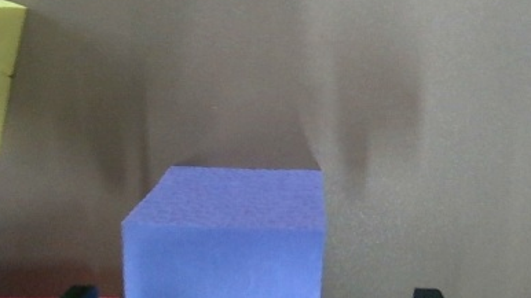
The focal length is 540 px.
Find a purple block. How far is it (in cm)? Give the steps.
Position in the image: (224, 242)
Edges: (125, 285), (319, 291)
Size in the image = sqrt((319 - 125)^2 + (291 - 285)^2) = 194 px
Physical size ≈ 5.3 cm
Depth = focal length * physical size / size in the image = 540 * 5.3 / 194 = 14.8 cm
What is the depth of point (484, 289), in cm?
21.7
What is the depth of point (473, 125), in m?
0.204
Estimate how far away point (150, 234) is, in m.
0.143
